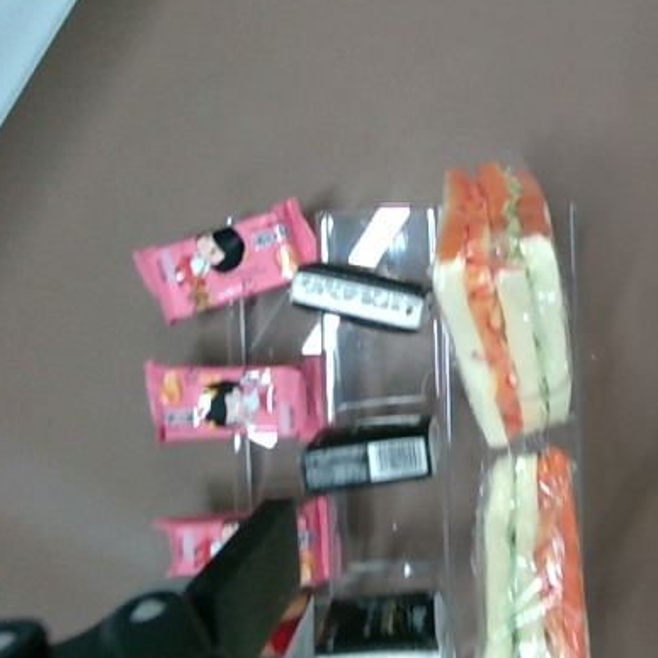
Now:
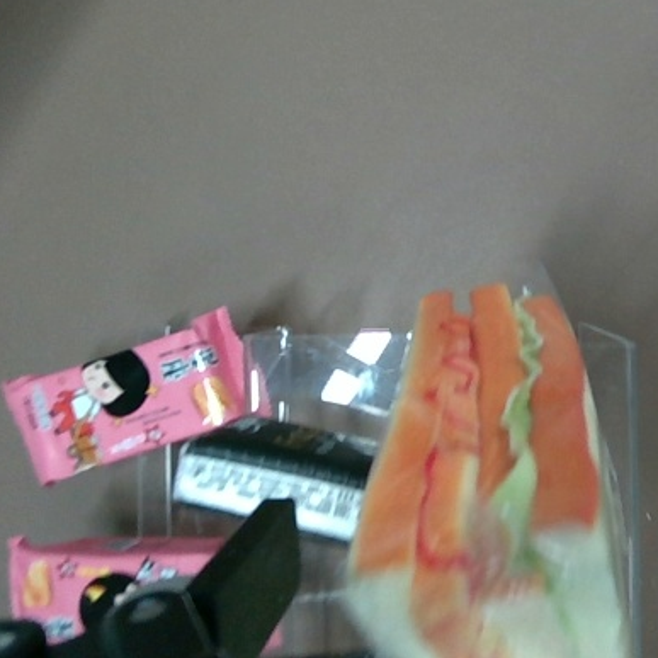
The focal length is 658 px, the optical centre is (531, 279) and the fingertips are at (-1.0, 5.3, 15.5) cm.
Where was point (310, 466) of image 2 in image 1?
[374, 281]
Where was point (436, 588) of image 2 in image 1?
[474, 272]
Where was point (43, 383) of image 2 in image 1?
[169, 249]
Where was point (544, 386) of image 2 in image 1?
[523, 201]
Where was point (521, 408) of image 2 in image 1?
[511, 208]
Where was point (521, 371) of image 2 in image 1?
[509, 197]
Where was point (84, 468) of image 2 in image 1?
[199, 309]
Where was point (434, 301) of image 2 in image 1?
[454, 171]
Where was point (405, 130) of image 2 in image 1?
[414, 74]
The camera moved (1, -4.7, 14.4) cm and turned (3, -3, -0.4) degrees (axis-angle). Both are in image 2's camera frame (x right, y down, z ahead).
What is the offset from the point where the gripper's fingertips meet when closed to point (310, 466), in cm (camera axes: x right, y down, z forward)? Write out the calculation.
In image 1: (374, 281)
Lens distortion: small
Without the rotation = (374, 281) rotated by (-3, 3, 0.4) degrees = (410, 314)
Disparity in y = 314 - 466 = -152 px
Pixels from centre = 314 - 279 = 35 px
Depth = (focal length × move down - pixels from centre × move ahead) / disparity = (658 × (-4.7) - 35 × 14.4) / (-152) = (-3092.6 - 504) / (-152) = -3596.6 / (-152) = 23.7 cm
Right of the camera = (x - centre x) × depth / focal length = (310 - 531) × 23.7 / 658 = -8.0 cm
Down from the camera = (y - centre y) × depth / focal length = (466 - 279) × 23.7 / 658 = 6.7 cm
Offset = (right, down, depth) - fingertips = (-8.0, 6.7, 23.7) - (-1.0, 5.3, 15.5) = (-7.0, 1.4, 8.2) cm
If I closed now, would that point be between the fingertips? no
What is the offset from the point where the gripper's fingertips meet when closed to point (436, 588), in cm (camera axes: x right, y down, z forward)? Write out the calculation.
In image 1: (474, 272)
Lens distortion: small
Without the rotation = (474, 272) rotated by (-3, 3, 0.4) degrees = (508, 306)
Disparity in y = 306 - 588 = -282 px
Pixels from centre = 306 - 279 = 27 px
Depth = (focal length × move down - pixels from centre × move ahead) / disparity = (658 × (-4.7) - 27 × 14.4) / (-282) = (-3092.6 - 388.8) / (-282) = -3481.4 / (-282) = 12.3 cm
Right of the camera = (x - centre x) × depth / focal length = (436 - 531) × 12.3 / 658 = -1.8 cm
Down from the camera = (y - centre y) × depth / focal length = (588 - 279) × 12.3 / 658 = 5.8 cm
Offset = (right, down, depth) - fingertips = (-1.8, 5.8, 12.3) - (-1.0, 5.3, 15.5) = (-0.8, 0.5, -3.2) cm
If I closed now, would that point be between the fingertips? maybe
